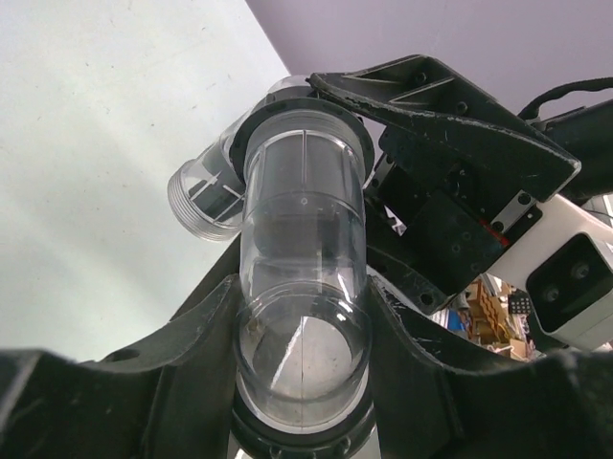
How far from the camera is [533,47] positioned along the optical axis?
0.610 m

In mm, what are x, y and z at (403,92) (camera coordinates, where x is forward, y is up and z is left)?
(178, 67, -45)

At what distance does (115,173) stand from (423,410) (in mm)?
403

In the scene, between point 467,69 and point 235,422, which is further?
point 467,69

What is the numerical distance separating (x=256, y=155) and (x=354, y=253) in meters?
0.066

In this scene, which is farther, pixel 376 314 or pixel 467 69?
pixel 467 69

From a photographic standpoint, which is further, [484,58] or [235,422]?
[484,58]

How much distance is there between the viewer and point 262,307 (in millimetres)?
116

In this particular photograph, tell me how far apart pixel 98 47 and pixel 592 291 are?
0.491 meters

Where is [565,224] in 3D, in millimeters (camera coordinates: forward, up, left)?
(180, 4, -124)

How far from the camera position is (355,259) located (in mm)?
135

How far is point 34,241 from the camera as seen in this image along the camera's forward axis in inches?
12.47

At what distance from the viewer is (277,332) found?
0.113m

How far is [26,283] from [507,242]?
356mm

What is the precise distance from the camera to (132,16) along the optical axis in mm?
455

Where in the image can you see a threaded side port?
[197, 196]

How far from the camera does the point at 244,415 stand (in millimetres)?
118

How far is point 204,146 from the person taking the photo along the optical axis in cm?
49.5
